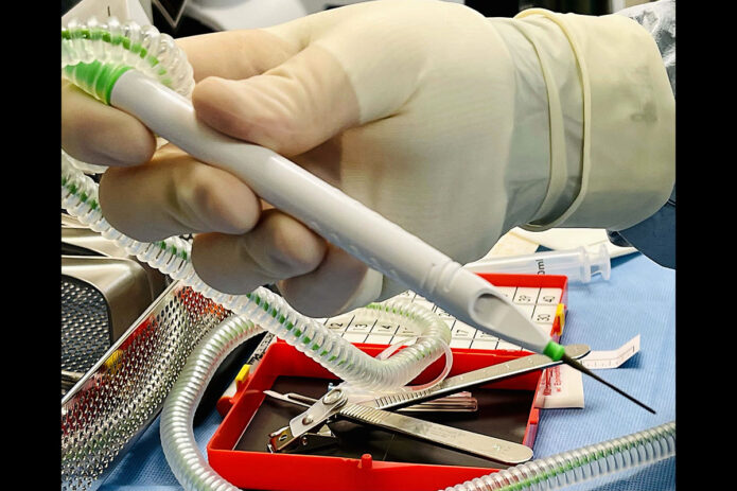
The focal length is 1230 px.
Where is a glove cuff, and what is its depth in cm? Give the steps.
Pixel: (607, 119)
Endpoints: (590, 17), (621, 227)
Size in the image = √((621 − 590)² + (227 − 17)²) = 212 px
Real size ≈ 9.1 cm
Depth = focal length × real size ÷ size in the image = 1230 × 9.1 ÷ 212 = 52.8 cm
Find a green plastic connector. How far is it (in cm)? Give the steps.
Pixel: (95, 77)
Endpoints: (66, 74), (117, 81)
Size in the image = √((117 − 66)² + (81 − 74)²) = 51 px
Real size ≈ 1.7 cm
Depth = focal length × real size ÷ size in the image = 1230 × 1.7 ÷ 51 = 41.0 cm
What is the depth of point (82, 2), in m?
0.611
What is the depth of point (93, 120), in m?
0.403
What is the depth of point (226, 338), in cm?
65.1
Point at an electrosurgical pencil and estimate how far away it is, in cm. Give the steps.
Pixel: (323, 211)
Endpoints: (82, 63), (650, 410)
Size in the image = √((650 − 82)² + (410 − 63)²) = 666 px
Real size ≈ 21.0 cm
Depth = focal length × real size ÷ size in the image = 1230 × 21.0 ÷ 666 = 38.8 cm
